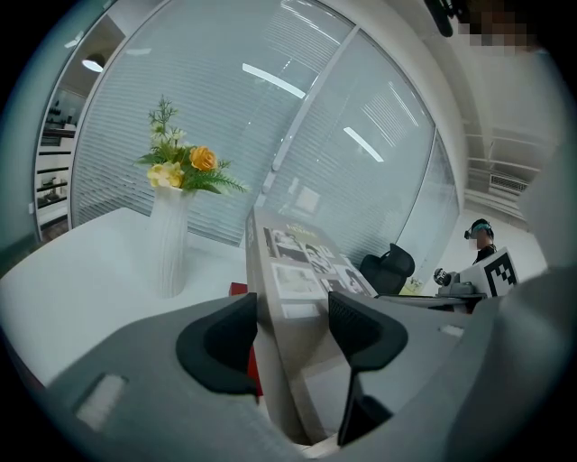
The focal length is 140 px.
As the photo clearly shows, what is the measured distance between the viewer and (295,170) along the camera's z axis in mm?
562

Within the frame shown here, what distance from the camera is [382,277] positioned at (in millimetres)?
792

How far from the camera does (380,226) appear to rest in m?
0.832

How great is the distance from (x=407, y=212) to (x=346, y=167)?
71.8cm

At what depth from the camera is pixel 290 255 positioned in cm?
12.5

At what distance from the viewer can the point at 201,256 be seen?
399 millimetres

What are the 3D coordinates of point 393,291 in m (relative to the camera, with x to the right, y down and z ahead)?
(0.781, 0.479, 0.827)

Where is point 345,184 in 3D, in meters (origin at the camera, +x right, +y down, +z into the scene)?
(0.287, -0.228, 0.654)

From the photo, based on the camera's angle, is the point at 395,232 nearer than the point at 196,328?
No

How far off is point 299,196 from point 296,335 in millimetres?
576

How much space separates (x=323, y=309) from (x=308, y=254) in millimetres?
54

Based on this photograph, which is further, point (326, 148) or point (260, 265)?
point (326, 148)

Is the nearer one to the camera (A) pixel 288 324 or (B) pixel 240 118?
(A) pixel 288 324

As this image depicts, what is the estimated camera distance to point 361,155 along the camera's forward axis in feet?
2.037

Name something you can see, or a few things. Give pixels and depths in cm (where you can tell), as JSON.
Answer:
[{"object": "red book", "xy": [237, 291]}, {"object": "beige book", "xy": [302, 271], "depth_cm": 11.8}]

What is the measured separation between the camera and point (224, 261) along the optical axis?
17.41 inches

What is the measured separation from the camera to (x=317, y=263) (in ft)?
0.436

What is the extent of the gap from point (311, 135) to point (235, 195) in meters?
0.414
